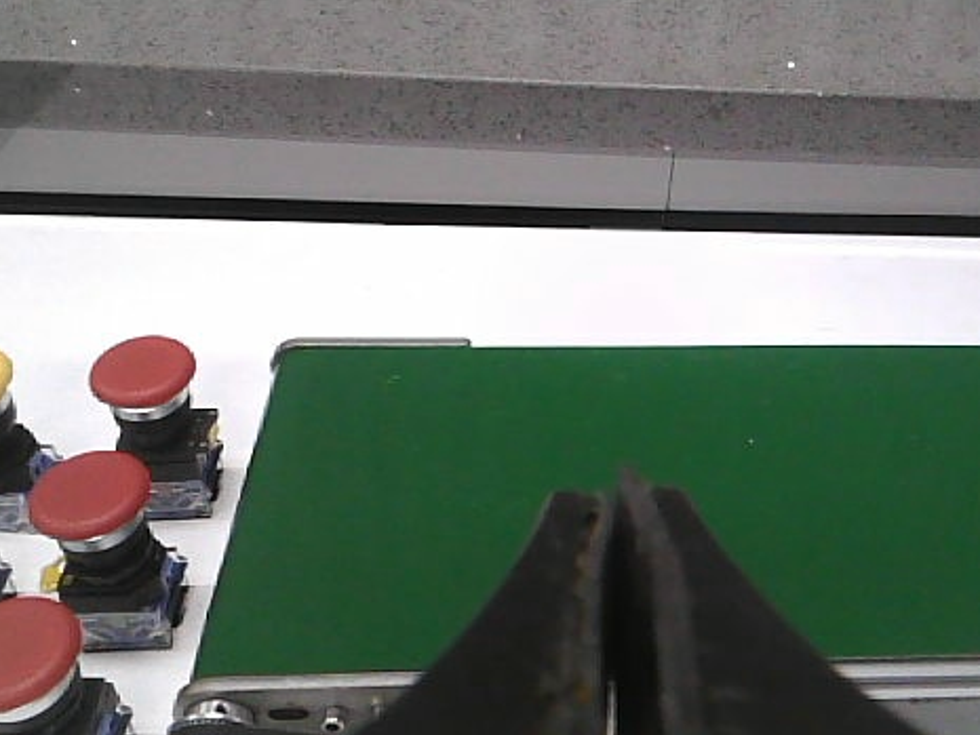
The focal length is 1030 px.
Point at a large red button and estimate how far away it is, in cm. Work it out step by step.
Pixel: (146, 371)
Edge pixels: (91, 371), (192, 371)
Span in pixels = 192 − 91 = 101 px
True span ≈ 3.7 cm
Depth = focal length × true span ÷ span in pixels = 1030 × 3.7 ÷ 101 = 37.7 cm
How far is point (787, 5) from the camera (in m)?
0.65
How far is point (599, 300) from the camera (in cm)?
57.2
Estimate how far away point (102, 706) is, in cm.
33.8
